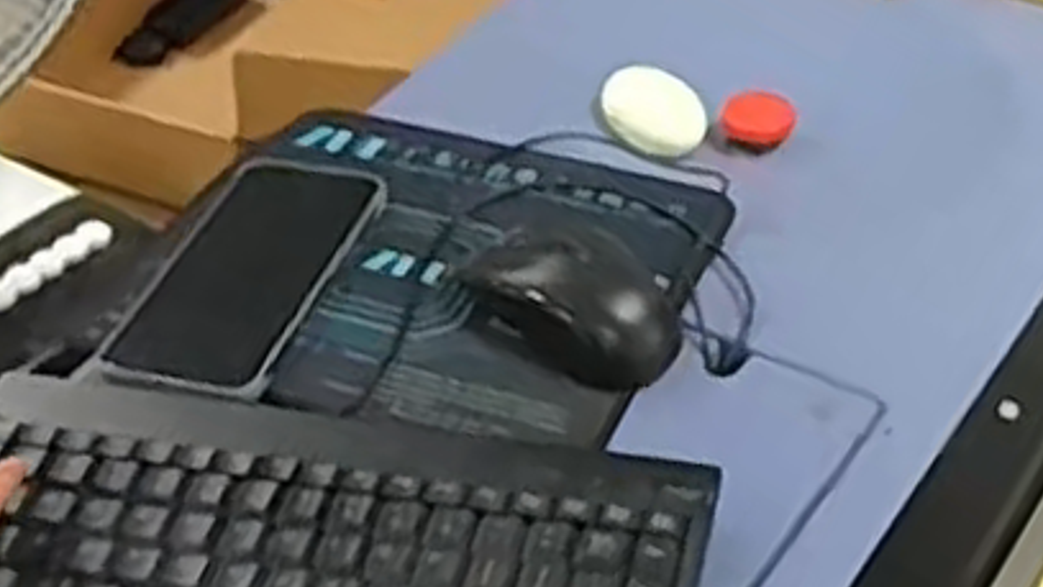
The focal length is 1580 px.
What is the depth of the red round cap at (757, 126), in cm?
85.7
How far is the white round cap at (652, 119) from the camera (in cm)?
86.7
